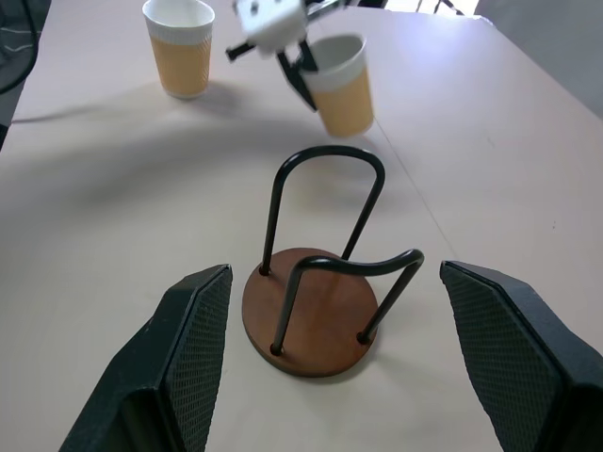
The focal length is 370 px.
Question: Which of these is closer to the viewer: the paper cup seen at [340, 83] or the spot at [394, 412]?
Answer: spot at [394, 412]

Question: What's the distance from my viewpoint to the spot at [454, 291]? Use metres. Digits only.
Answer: 0.098

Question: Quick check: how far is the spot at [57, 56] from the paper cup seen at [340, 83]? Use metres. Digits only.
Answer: 0.331

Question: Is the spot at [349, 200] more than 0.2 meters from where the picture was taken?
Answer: yes

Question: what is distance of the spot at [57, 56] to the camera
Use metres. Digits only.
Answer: 0.420

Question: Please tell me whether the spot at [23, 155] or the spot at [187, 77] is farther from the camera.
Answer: spot at [187, 77]

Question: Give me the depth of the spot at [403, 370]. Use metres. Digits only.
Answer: 0.259

